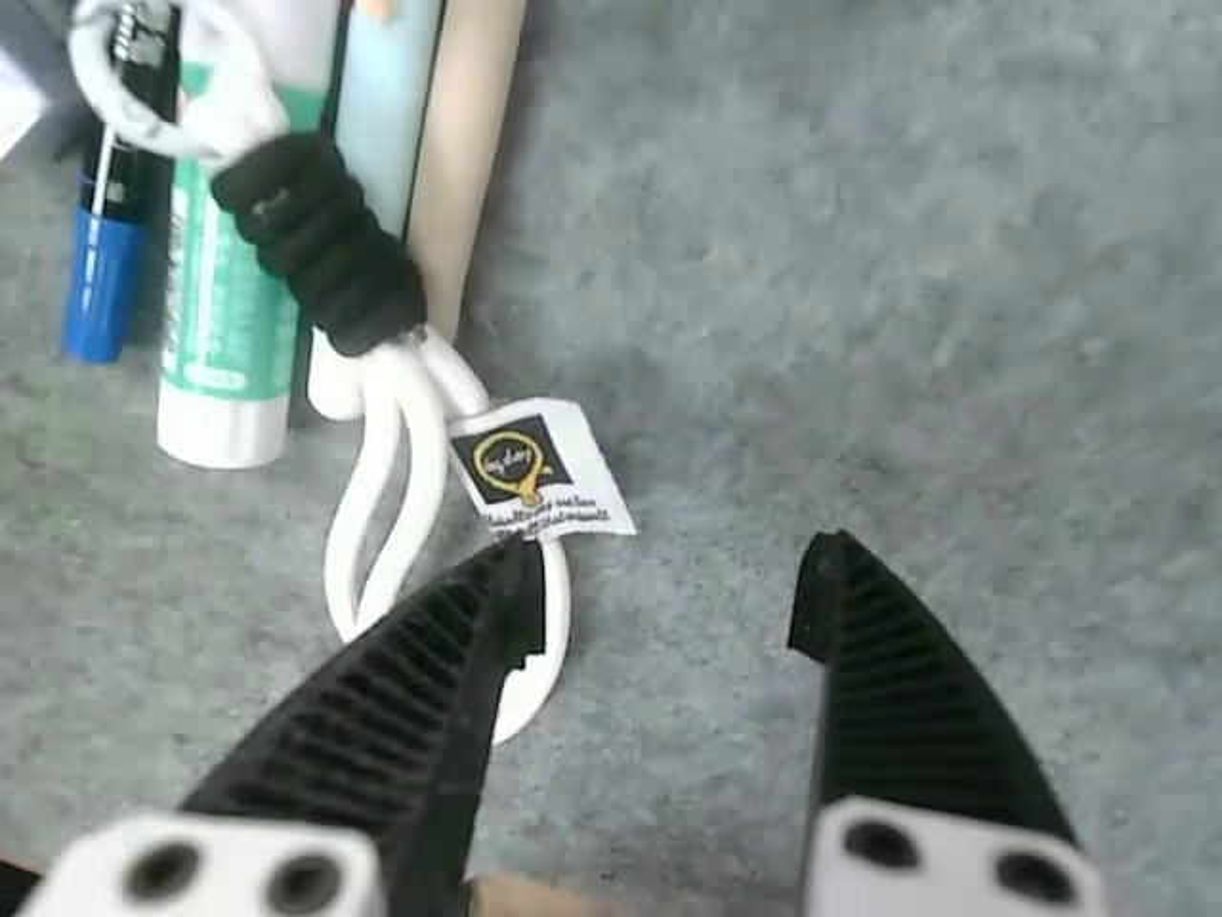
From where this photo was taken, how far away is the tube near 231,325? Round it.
It's 13 centimetres away.

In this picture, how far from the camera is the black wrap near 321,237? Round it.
That's 12 centimetres.

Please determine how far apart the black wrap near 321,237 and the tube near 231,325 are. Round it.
It's about 3 centimetres.

